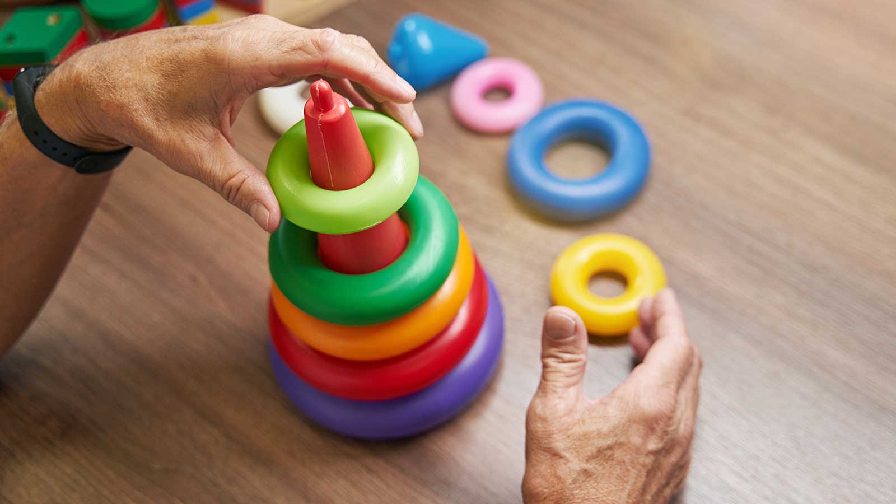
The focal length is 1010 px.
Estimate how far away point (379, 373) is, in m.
0.571
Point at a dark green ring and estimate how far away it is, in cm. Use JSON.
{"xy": [374, 285], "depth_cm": 53.9}
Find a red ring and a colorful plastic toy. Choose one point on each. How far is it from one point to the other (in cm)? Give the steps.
Red ring: at (386, 368), depth ≈ 57.2 cm
Colorful plastic toy: at (393, 288), depth ≈ 53.9 cm
Offset in the image plane ≈ 4.7 cm
Depth offset = 57.2 − 53.9 = 3.3 cm
Straight-line distance = √(offset in the image plane² + depth offset²) = √(4.7² + 3.3²) = 5.7 cm
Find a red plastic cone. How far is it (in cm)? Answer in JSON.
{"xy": [343, 175], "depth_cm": 50.1}
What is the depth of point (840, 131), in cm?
73.0
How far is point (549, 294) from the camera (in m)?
0.659
